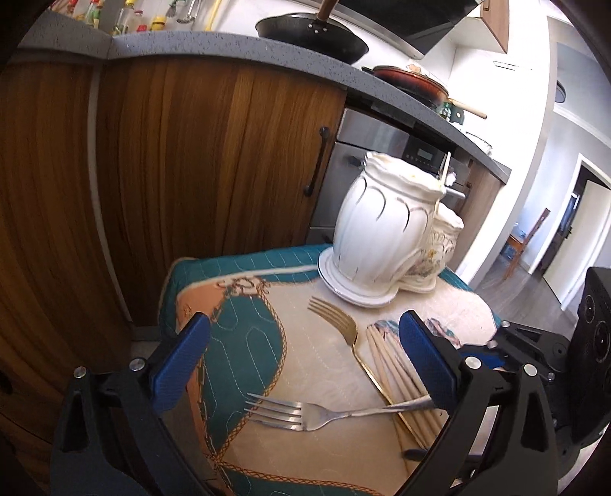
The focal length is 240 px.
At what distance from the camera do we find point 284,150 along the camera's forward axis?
41.8 centimetres

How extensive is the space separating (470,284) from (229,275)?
1.387 meters

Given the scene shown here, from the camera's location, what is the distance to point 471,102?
34.73 inches

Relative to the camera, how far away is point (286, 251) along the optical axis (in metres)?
0.299

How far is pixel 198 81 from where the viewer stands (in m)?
0.279

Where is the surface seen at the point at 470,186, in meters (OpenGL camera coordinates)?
(0.663, 0.254, -0.729)

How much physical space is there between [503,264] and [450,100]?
7.956 ft

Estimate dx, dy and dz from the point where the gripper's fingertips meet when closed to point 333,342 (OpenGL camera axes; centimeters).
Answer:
(2.9, -5.0, -7.5)

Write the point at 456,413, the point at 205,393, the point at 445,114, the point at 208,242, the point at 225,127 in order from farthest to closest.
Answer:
the point at 445,114
the point at 208,242
the point at 225,127
the point at 205,393
the point at 456,413

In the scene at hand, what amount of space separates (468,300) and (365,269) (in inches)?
9.70

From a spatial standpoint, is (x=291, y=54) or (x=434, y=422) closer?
(x=434, y=422)

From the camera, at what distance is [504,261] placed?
2.186 m

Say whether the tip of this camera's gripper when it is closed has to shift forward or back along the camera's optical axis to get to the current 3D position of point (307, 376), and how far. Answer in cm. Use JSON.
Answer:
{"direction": "forward", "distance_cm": 3.9}

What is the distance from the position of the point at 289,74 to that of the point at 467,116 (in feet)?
4.063

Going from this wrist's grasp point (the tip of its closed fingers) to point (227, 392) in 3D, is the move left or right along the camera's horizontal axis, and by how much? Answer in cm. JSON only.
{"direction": "left", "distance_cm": 5.3}

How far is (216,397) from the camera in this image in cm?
13.5

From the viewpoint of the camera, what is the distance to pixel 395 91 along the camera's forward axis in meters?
0.380

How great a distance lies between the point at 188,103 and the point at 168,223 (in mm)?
234

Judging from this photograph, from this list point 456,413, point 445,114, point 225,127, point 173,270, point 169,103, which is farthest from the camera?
point 445,114

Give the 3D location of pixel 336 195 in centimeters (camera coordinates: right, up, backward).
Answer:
(7.8, 12.8, -53.0)

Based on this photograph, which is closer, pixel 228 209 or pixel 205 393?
pixel 205 393

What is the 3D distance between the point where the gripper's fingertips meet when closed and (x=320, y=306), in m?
0.112

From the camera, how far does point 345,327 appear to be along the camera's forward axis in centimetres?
21.6

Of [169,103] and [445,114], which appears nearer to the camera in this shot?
[169,103]

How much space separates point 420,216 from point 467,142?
2.077 ft

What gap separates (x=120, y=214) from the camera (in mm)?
353

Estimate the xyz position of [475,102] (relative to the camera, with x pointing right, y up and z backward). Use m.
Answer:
(0.985, 0.846, -0.859)
